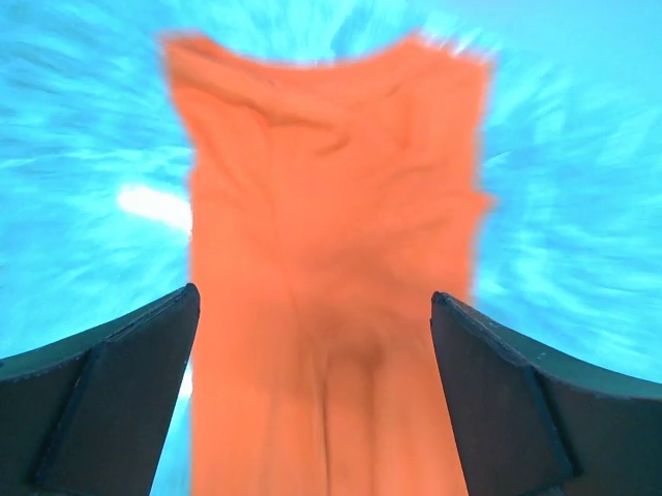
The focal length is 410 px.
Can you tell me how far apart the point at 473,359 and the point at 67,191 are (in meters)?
0.304

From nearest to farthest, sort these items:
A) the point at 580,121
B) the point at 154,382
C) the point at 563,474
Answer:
the point at 563,474 < the point at 154,382 < the point at 580,121

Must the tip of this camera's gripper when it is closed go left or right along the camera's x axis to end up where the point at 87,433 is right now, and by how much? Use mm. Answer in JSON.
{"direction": "left", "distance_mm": 44}

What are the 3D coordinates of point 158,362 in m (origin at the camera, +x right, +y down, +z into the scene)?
(-0.049, 0.032, 0.116)

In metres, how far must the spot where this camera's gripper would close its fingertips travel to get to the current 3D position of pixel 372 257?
0.181

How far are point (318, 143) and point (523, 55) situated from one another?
0.201 meters

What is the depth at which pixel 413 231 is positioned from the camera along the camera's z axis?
0.331 meters

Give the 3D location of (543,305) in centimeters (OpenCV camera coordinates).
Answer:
(18.9, 4.8, 35.5)

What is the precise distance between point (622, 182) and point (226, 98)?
355mm

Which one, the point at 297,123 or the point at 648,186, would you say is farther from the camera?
the point at 648,186

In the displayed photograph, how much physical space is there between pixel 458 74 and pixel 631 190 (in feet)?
0.641

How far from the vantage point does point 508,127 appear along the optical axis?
347 millimetres

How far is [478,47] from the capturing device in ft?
1.121

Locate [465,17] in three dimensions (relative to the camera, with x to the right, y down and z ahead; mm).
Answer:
(115, -197, 338)

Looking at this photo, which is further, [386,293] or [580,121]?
[580,121]

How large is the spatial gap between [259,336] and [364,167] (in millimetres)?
156

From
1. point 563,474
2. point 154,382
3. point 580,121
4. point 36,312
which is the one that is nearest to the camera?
point 563,474

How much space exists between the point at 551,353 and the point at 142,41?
0.335m

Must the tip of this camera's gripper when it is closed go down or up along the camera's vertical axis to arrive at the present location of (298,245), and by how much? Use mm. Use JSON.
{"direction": "up", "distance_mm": 22}

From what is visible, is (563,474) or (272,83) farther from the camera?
(272,83)

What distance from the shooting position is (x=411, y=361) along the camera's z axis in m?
0.333

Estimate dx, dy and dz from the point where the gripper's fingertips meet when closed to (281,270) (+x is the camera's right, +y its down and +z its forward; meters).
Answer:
(-0.031, -0.002, 0.165)

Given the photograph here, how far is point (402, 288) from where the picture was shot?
331 mm

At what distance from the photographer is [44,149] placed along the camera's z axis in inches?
11.42

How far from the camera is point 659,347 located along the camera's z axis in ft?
1.231

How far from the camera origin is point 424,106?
33.3 centimetres

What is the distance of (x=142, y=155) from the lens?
0.301 metres
